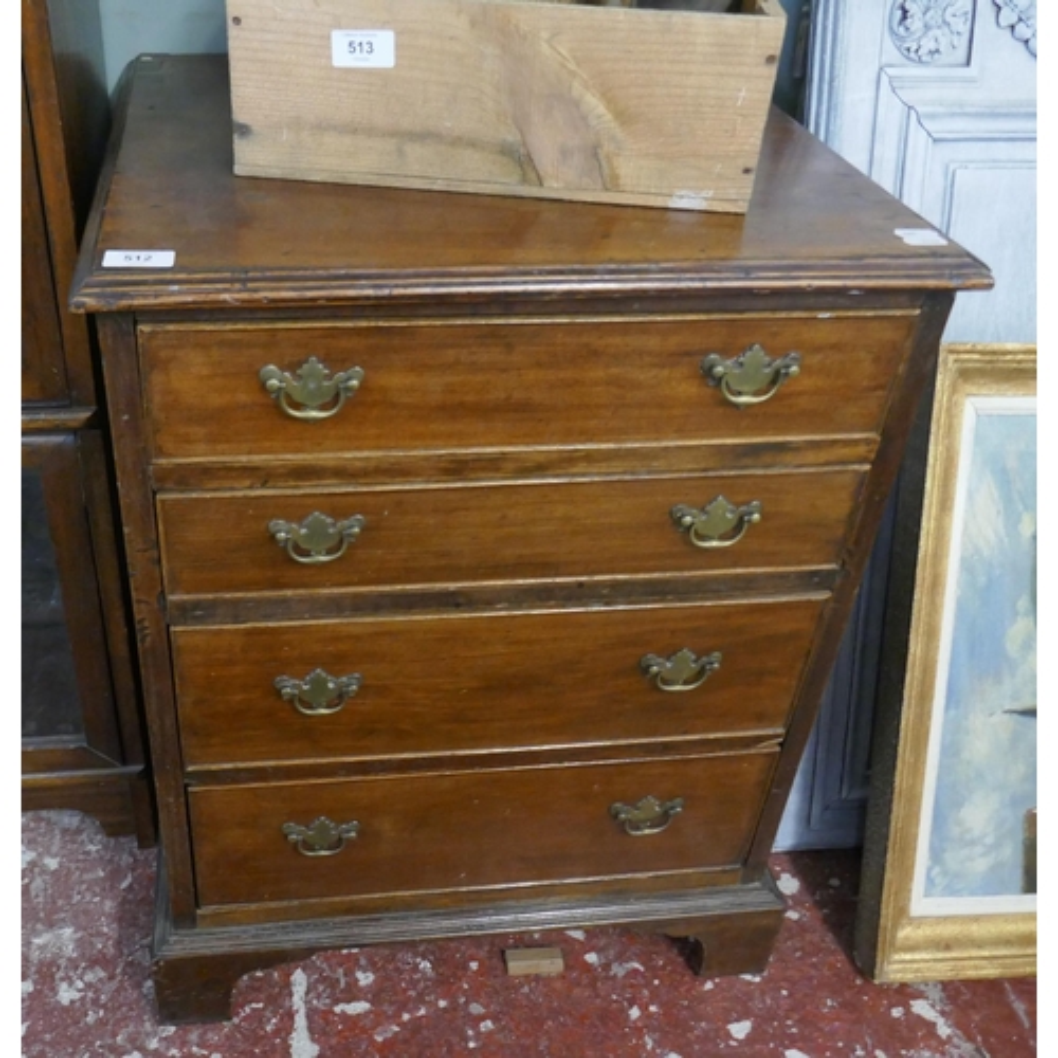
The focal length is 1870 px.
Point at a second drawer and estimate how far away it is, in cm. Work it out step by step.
Position in the image: (502, 532)
Opposite edges: (166, 544), (845, 519)
Span in the image = √((845 - 166)² + (544 - 519)²) = 679 px
Actual span ≈ 49.2 cm
Depth = focal length · actual span / span in the image = 1870 · 49.2 / 679 = 135.5 cm
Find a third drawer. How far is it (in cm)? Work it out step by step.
Position in the image: (485, 682)
Opposite edges: (180, 701), (803, 663)
Span in the image = √((803 - 180)² + (701 - 663)²) = 624 px
Actual span ≈ 47.7 cm
Depth = focal length · actual span / span in the image = 1870 · 47.7 / 624 = 142.9 cm
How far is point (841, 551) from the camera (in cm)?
140.8
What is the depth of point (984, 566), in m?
1.575
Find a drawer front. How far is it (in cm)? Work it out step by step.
Position in the image: (508, 384)
Opposite edges: (147, 390), (896, 365)
Span in the image = √((896 - 147)² + (390 - 365)²) = 749 px
Actual span ≈ 51.6 cm
Depth = focal length · actual span / span in the image = 1870 · 51.6 / 749 = 128.8 cm
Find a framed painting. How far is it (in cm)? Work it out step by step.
Position in the image: (963, 695)
Opposite edges: (944, 974), (995, 345)
Span in the image = √((995 - 944)² + (974 - 345)²) = 631 px
Actual span ≈ 54.4 cm
Depth = focal length · actual span / span in the image = 1870 · 54.4 / 631 = 161.2 cm
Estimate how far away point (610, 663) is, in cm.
143.7
